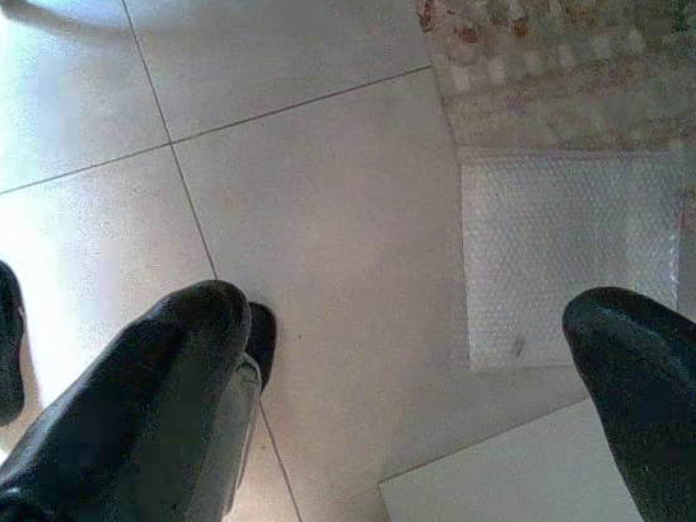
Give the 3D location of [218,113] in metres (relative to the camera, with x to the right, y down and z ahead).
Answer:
(-0.150, -0.170, 0.598)

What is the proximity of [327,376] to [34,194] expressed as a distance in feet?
1.295

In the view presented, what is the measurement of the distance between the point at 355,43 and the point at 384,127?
105 mm

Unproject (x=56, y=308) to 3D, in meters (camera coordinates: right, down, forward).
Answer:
(-0.329, 0.054, 0.590)

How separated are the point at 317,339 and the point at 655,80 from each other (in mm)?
549

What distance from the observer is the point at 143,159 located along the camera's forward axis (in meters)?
0.592

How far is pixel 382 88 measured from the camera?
0.614m

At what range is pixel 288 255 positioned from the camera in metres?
0.618

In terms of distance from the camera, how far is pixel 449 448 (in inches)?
25.88

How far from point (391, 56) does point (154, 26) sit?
273 mm

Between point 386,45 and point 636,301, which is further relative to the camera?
point 386,45

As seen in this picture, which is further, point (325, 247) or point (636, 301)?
point (325, 247)

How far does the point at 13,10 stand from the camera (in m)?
0.566

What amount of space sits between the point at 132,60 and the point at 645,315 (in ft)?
2.057

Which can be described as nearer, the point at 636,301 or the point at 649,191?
the point at 636,301

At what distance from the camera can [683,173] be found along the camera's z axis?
66.0cm

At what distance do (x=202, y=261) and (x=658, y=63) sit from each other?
2.069 feet

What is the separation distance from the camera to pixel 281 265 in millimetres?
618

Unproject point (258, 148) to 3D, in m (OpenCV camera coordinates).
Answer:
(-0.104, -0.132, 0.605)

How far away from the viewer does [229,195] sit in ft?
1.986

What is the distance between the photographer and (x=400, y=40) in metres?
0.611
